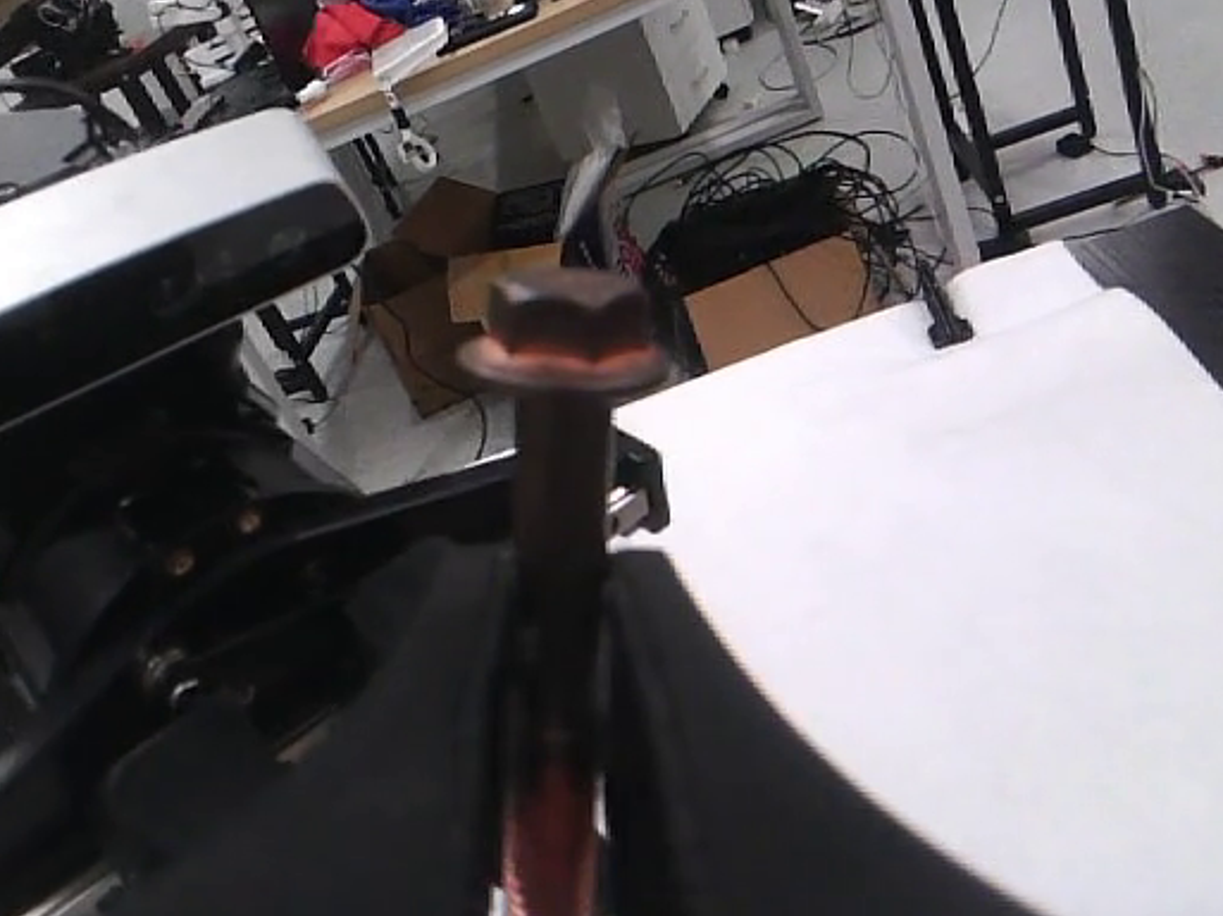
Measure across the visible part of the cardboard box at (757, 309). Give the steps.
Real span: about 29.7 cm
Edges: (697, 332), (865, 270)
Apparent span = sqrt((865 - 697)^2 + (332 - 270)^2) = 179 px
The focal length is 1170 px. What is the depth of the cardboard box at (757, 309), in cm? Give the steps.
Distance = focal length * real span / apparent span = 1170 * 29.7 / 179 = 194.1 cm
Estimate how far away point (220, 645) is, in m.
0.195
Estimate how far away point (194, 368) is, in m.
0.215
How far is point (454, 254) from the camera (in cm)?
221.5
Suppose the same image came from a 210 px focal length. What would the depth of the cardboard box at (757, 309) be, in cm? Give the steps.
Distance = focal length * real span / apparent span = 210 * 29.7 / 179 = 34.8 cm
